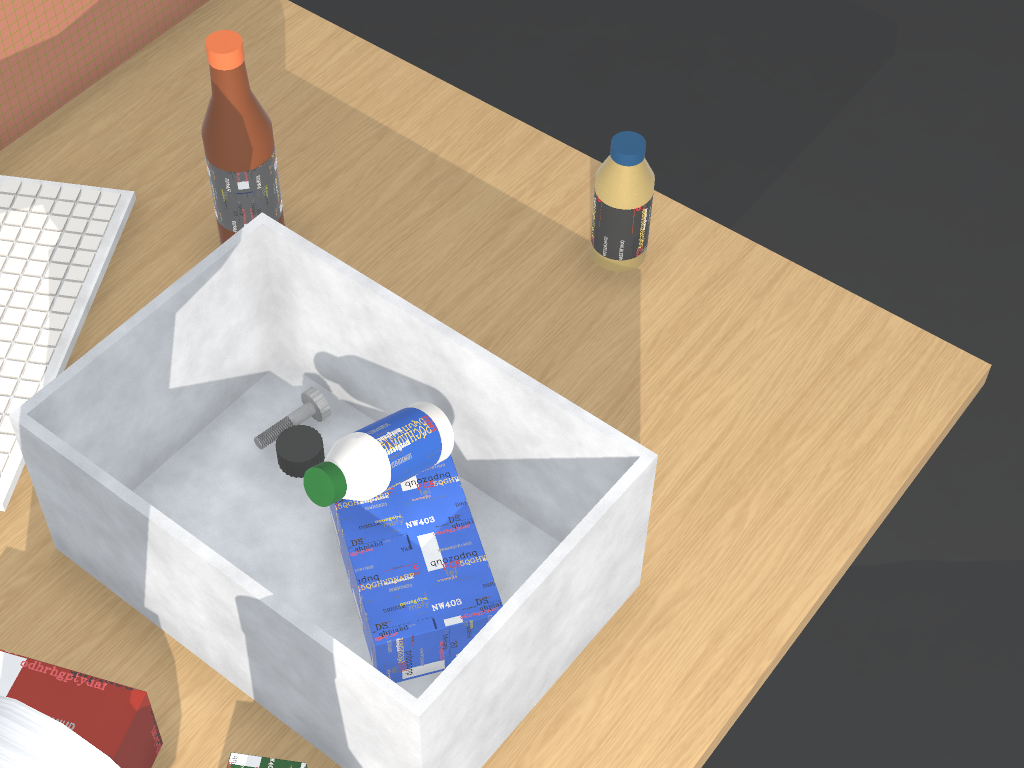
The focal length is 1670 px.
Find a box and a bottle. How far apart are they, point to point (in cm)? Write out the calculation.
Box: pixel (416, 572), depth ≈ 122.3 cm
Bottle: pixel (381, 455), depth ≈ 120.1 cm
Difference in the image plane ≈ 9.0 cm
Depth difference = 122.3 - 120.1 = 2.2 cm
Straight-line distance = √(difference in the image plane² + depth difference²) = √(9.0² + 2.2²) = 9.3 cm
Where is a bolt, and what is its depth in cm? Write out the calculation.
Location: (298, 416)
Opposite edges: (256, 444), (325, 398)
Apparent span = √((325 - 256)² + (444 - 398)²) = 83 px
Physical span ≈ 6.8 cm
Depth = focal length · physical span / apparent span = 1670 · 6.8 / 83 = 136.8 cm
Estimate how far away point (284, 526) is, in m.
1.326
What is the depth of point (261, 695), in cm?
121.4
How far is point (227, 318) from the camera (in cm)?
133.1
